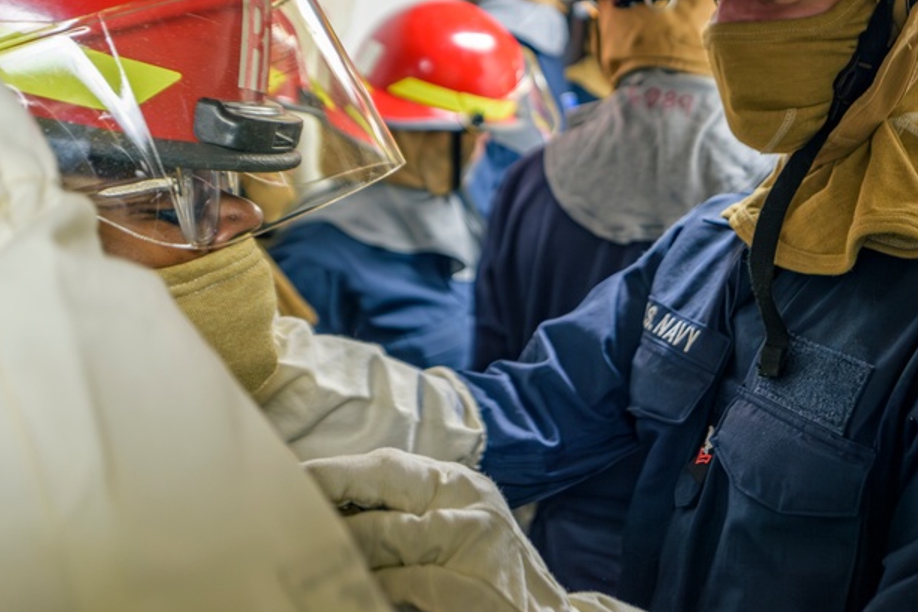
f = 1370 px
Pick the nearer of the cream colored protective sleeve seen at (366, 399) and the firefighter in red helmet seen at (423, 203). The cream colored protective sleeve.
What depth would a depth sensor at the camera report for the helmet chin strap? I need it in centimeters. 98.7cm.
